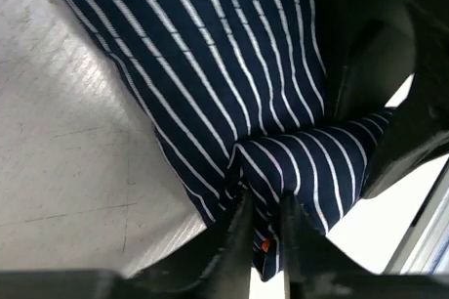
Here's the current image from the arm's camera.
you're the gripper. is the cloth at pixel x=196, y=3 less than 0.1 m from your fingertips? Yes.
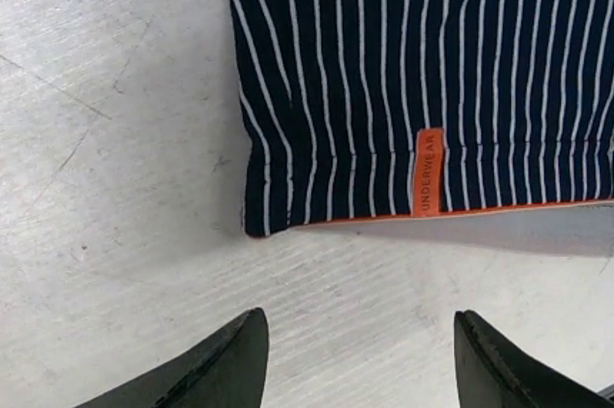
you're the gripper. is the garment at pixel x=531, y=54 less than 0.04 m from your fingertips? No.
